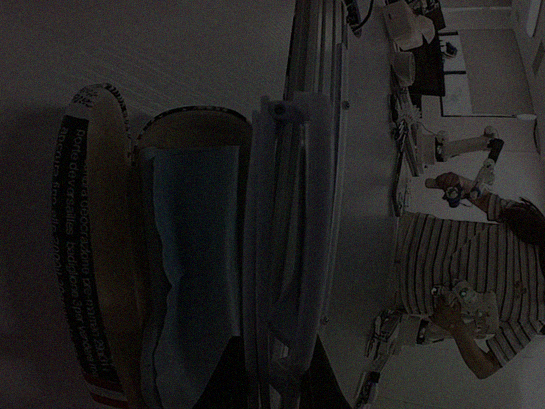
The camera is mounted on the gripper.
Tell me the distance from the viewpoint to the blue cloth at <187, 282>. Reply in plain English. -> It's about 13.0 cm away.
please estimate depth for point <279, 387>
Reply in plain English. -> It's 7.2 cm away.
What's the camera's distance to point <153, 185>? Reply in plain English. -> Looks like 11.7 cm.
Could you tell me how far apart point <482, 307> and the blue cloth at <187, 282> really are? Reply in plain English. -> approx 91.9 cm
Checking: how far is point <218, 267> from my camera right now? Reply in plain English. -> Somewhere near 12.8 cm.
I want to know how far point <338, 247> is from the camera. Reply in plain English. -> Somewhere near 32.4 cm.
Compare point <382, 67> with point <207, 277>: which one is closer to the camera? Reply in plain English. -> Point <207, 277> is nearer.
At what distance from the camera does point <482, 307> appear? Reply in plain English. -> Its depth is about 66.2 cm.
